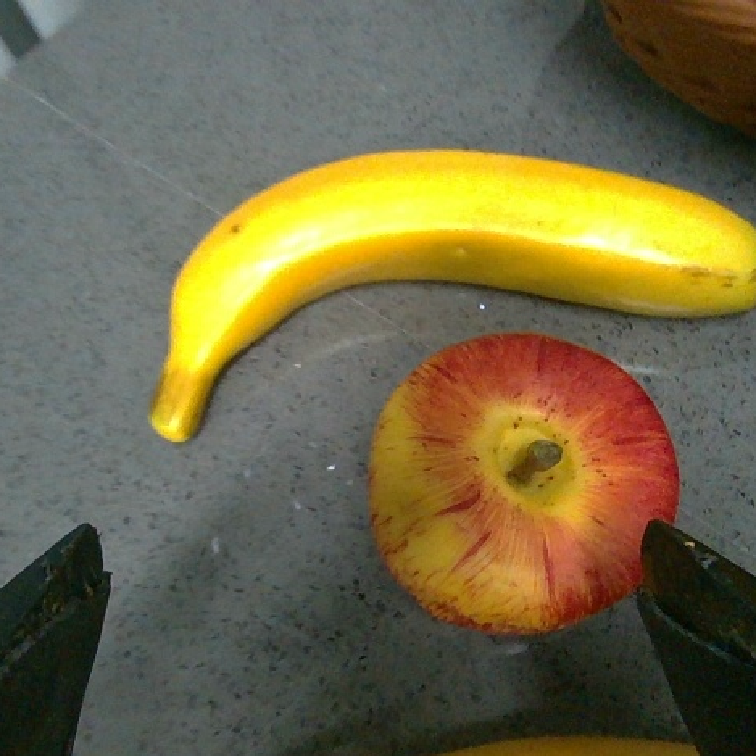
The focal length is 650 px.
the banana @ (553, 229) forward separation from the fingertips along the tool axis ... 4.2 inches
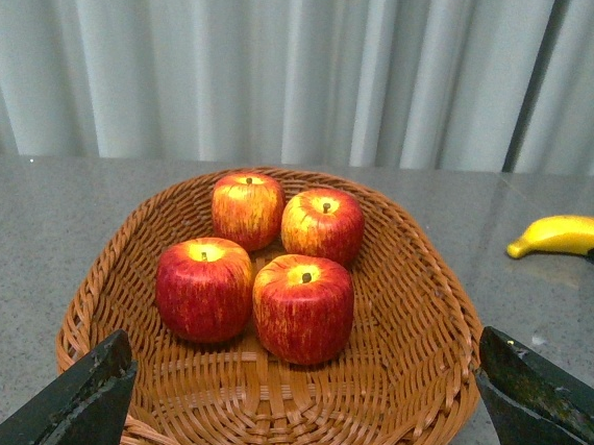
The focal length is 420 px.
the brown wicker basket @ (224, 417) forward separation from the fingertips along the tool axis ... 3.2 inches
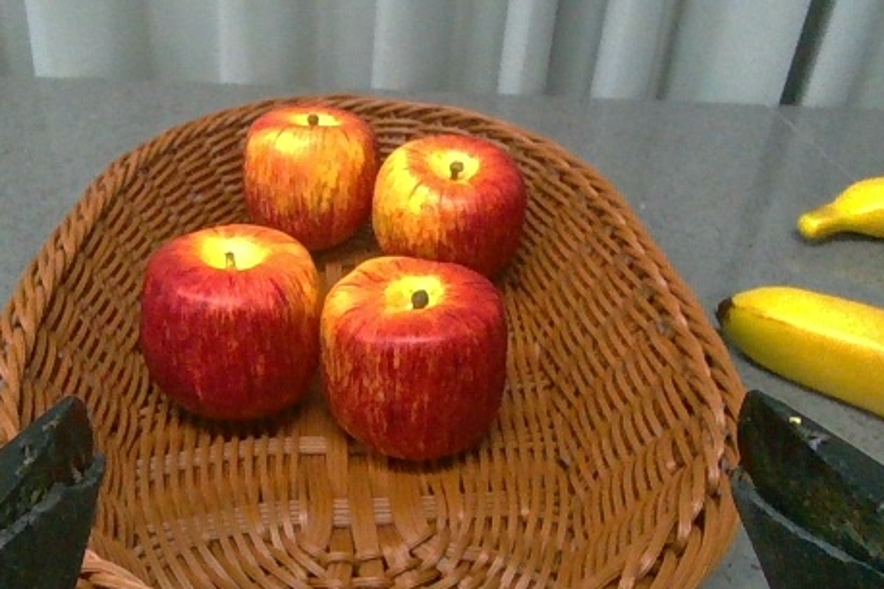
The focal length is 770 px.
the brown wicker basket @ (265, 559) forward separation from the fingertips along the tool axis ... 3.3 inches
